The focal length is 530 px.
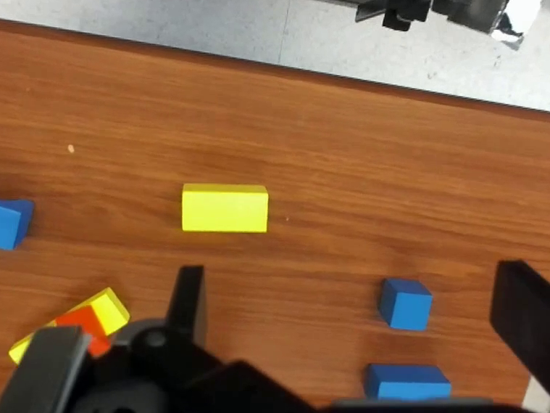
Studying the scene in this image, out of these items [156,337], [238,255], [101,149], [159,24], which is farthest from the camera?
[159,24]

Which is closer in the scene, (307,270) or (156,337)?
(156,337)

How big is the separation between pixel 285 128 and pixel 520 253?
0.22m

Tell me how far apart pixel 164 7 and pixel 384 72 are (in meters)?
0.47

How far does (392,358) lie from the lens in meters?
0.45

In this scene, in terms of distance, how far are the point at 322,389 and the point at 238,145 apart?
0.22m

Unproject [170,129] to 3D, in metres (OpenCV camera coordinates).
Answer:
(-0.076, -0.056, 0.387)

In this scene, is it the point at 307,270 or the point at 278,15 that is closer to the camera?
the point at 307,270

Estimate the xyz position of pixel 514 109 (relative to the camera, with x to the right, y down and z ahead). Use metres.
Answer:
(0.183, -0.074, 0.413)

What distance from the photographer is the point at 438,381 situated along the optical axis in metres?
0.42

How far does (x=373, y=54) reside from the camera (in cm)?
112.5

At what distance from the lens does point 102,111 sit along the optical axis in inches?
14.94

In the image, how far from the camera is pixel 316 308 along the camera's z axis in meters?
0.43

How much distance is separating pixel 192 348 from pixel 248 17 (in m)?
1.06

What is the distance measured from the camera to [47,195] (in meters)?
0.39

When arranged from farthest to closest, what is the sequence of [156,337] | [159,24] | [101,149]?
[159,24] > [101,149] > [156,337]

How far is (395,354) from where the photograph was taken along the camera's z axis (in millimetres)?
449

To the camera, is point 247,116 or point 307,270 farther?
point 307,270

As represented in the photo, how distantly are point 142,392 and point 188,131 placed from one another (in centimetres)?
29.8

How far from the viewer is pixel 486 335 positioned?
453mm

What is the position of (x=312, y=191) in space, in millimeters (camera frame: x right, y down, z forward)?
(29, -11, 408)

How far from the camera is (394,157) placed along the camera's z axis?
40.7 cm

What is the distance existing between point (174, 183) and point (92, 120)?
0.07 m
